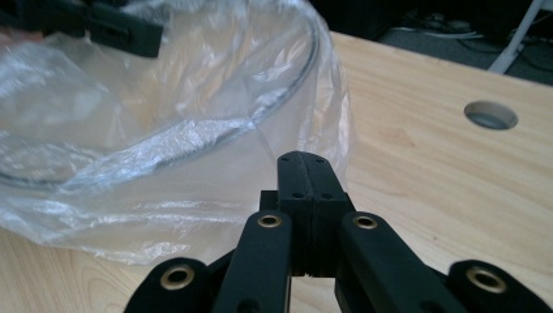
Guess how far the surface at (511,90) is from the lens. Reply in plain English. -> The depth is 32.8 cm.
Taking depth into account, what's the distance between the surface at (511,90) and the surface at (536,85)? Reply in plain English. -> Close to 3.0 cm.
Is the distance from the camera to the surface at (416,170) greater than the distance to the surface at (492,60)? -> No.
